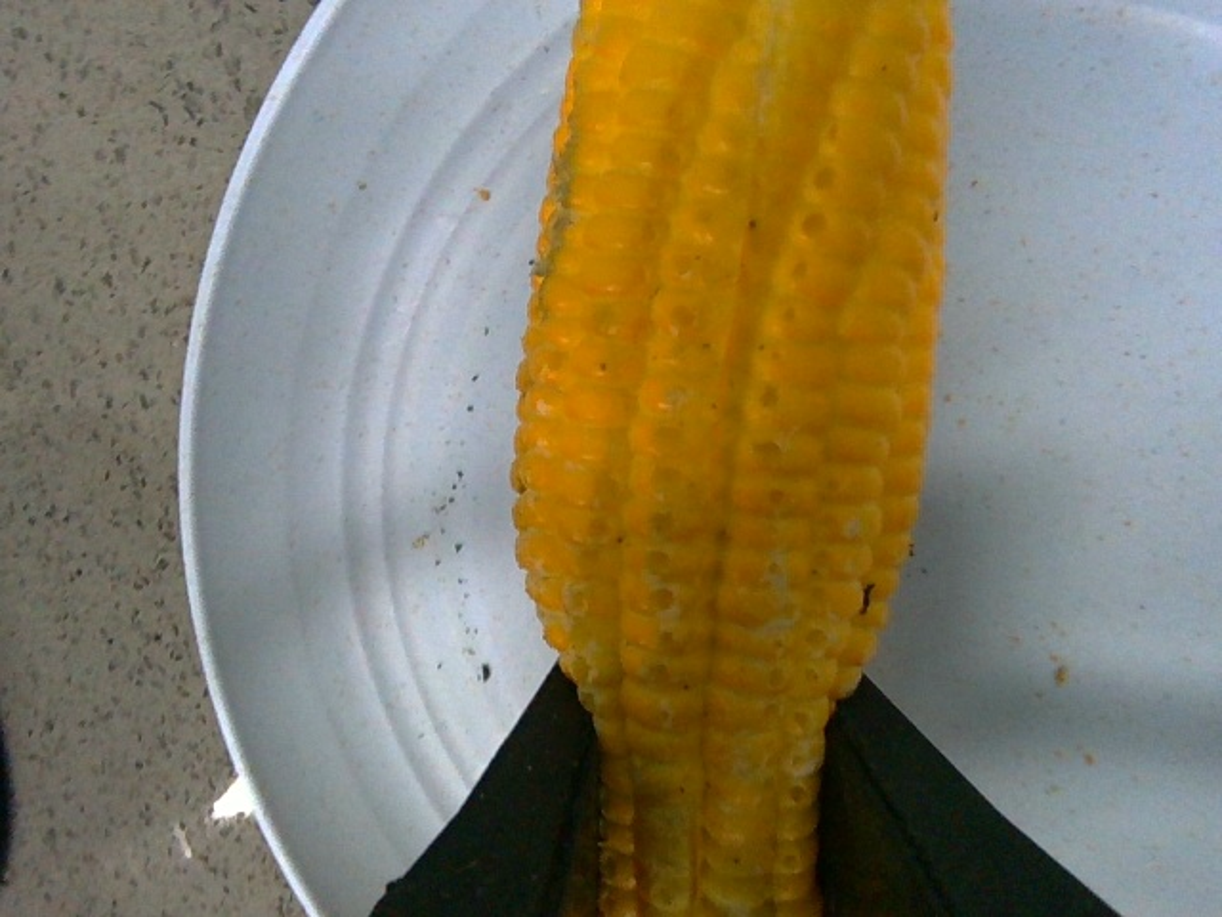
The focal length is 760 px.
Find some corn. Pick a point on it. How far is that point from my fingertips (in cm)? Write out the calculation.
Where the fingertips would meet: at (671, 638), depth: about 10.0 cm
Corn: at (728, 371), depth: about 7.0 cm
Ahead = object depth - fingertip depth = 7.0 - 10.0 = -3.0 cm
Right of the fingertips: about 0.3 cm
Down from the fingertips: about -3.1 cm
Straight-line distance = sqrt(ahead^2 + right^2 + down^2) = sqrt((-3.0)^2 + 0.3^2 + (-3.1)^2) = 4.3 cm
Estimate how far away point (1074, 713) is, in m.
0.12
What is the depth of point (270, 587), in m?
0.13
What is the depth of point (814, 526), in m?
0.07
